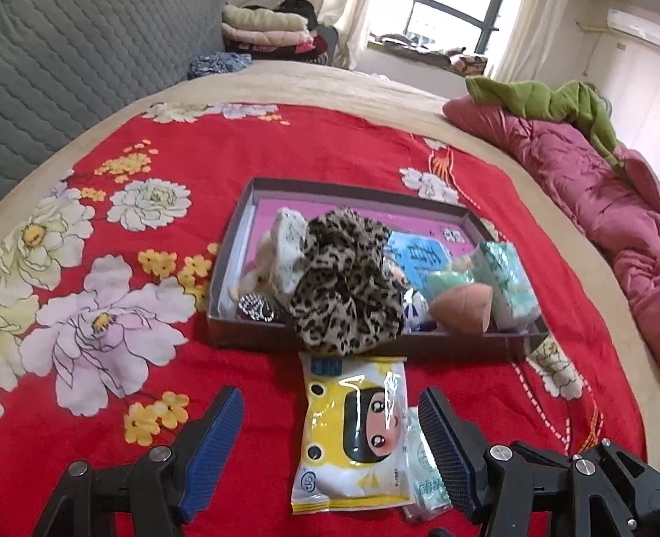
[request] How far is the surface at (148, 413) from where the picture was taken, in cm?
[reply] 15.5
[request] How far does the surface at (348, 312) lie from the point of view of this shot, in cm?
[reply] 19.0
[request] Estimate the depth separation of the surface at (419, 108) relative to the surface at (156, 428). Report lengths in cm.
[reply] 91.5
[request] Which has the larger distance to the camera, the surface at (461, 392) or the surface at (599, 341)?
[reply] surface at (599, 341)
